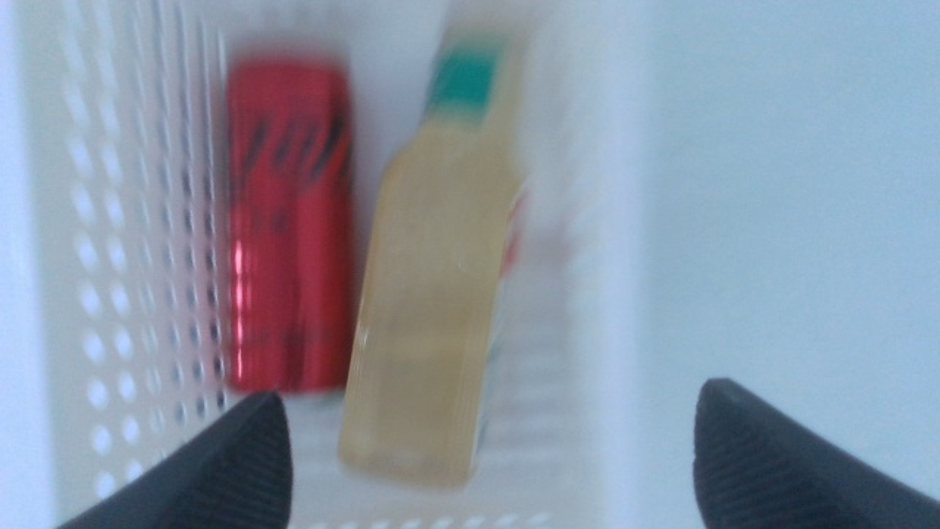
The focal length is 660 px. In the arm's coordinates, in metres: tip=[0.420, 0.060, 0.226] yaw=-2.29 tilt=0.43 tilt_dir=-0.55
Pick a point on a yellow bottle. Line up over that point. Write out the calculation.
Yellow bottle: pixel (434, 318)
Where the gripper would land: (518, 345)
Error right in the picture ≈ -0.027 m
Error up in the picture ≈ 0.017 m
Picture right, in the arm's axes = (cos(yaw), sin(yaw)) = (cos(-2.29), sin(-2.29)) = (-0.659, -0.752)
Picture up, in the arm's axes = (-sin(yaw), cos(yaw)) = (0.752, -0.659)
Move = error right × picture right + error up × picture up = -0.027 × (-0.659, -0.752) + 0.017 × (0.752, -0.659) = (0.031, 0.009) m
Goal = tip + move = (0.420, 0.060) + (0.031, 0.009) = (0.451, 0.069) m
Length of the move = √(0.031² + 0.009²) = 0.032 m
Lined up to begin with (within 0.02 m)? 0.032 ≥ 0.02, so no
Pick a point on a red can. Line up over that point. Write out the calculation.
Red can: pixel (288, 221)
Where the gripper would land: (518, 345)
Error right in the picture ≈ -0.083 m
Error up in the picture ≈ 0.056 m
Picture right, in the arm's axes = (cos(yaw), sin(yaw)) = (cos(-2.29), sin(-2.29)) = (-0.659, -0.752)
Picture up, in the arm's axes = (-sin(yaw), cos(yaw)) = (0.752, -0.659)
Move = error right × picture right + error up × picture up = -0.083 × (-0.659, -0.752) + 0.056 × (0.752, -0.659) = (0.097, 0.026) m
Goal = tip + move = (0.420, 0.060) + (0.097, 0.026) = (0.517, 0.086) m
Length of the move = √(0.097² + 0.026²) = 0.100 m
Lined up to begin with (within 0.02 m)? 0.100 ≥ 0.02, so no
